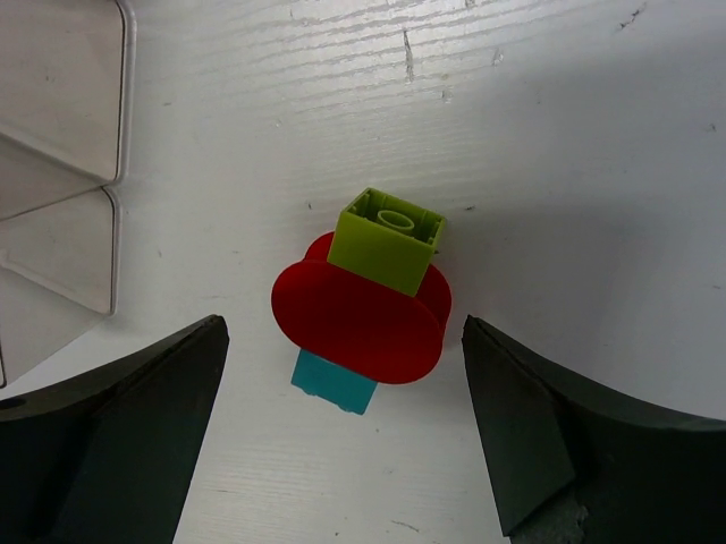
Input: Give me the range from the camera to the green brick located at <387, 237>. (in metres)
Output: I'd estimate 0.138 m.
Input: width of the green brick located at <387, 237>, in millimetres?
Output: Somewhere near 32 mm.
